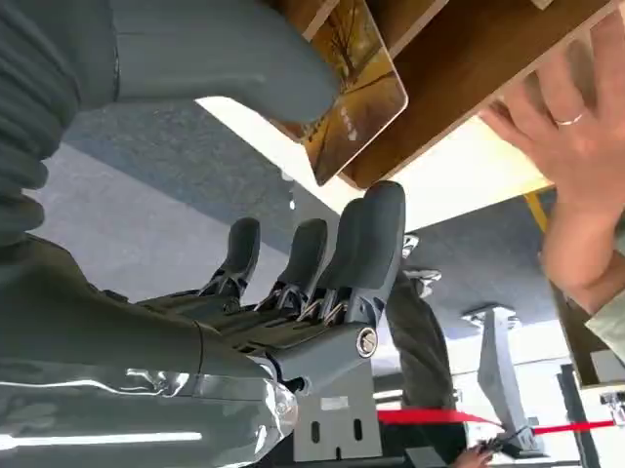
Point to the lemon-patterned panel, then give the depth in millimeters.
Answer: lemon-patterned panel not found
Point to a yellow-brown card.
Answer: column 352, row 88
